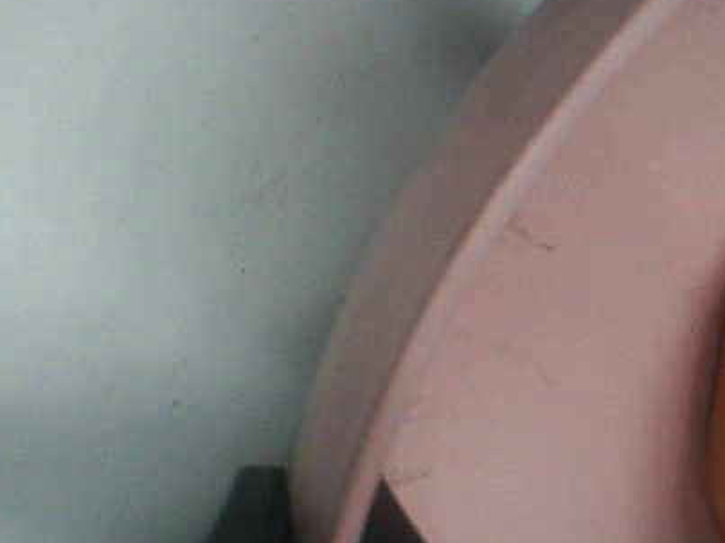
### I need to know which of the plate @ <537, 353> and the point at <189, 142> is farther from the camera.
The point at <189, 142>.

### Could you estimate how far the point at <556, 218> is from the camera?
About 4.7 in.

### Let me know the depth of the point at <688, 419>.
About 5.9 in.

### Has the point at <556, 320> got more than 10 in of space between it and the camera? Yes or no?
No.

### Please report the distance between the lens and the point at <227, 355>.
About 9.6 in.

